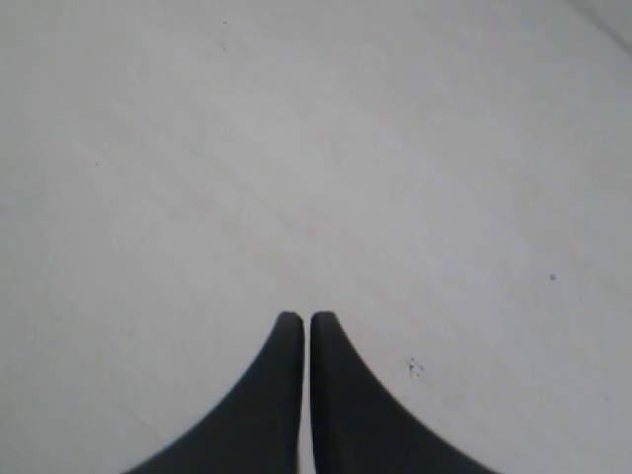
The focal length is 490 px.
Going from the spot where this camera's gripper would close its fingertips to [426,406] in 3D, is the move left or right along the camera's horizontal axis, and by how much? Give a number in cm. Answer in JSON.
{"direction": "right", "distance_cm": 7.5}

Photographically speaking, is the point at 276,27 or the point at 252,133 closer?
the point at 252,133

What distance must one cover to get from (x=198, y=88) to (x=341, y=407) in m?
0.365

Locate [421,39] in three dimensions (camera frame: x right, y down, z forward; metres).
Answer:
(0.096, -0.159, 0.439)

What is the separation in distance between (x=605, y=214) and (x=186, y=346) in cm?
33.5

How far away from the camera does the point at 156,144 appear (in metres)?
0.379

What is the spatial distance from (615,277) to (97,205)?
0.390m

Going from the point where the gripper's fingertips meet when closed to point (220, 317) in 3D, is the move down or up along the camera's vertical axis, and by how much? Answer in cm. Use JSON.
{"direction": "down", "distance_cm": 3.8}

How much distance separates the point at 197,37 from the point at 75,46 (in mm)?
98

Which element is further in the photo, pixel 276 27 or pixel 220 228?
pixel 276 27

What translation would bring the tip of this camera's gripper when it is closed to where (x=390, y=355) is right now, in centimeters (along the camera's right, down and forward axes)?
(5.3, 6.4, 21.6)

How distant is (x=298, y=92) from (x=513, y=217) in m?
0.200

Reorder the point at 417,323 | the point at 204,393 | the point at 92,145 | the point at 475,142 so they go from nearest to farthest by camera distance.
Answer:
the point at 204,393 → the point at 417,323 → the point at 92,145 → the point at 475,142

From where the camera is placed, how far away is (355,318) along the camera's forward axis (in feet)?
1.127

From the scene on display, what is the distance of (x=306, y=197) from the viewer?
1.228ft

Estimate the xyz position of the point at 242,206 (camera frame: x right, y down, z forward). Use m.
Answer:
(-0.054, -0.007, 0.367)

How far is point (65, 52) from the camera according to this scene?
40.2 centimetres

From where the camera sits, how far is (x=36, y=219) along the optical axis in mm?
350

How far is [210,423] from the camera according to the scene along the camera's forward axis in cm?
7.1

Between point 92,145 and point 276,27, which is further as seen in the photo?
point 276,27

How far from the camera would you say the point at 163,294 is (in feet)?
1.110

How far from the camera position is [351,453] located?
0.063 m

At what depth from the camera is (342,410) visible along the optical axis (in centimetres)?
7.5

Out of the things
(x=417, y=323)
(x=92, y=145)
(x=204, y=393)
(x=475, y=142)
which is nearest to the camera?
(x=204, y=393)

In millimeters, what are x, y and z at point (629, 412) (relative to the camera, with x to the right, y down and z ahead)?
(216, 134, 336)

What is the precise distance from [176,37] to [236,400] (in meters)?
0.399

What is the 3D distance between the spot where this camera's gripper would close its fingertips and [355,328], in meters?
0.228
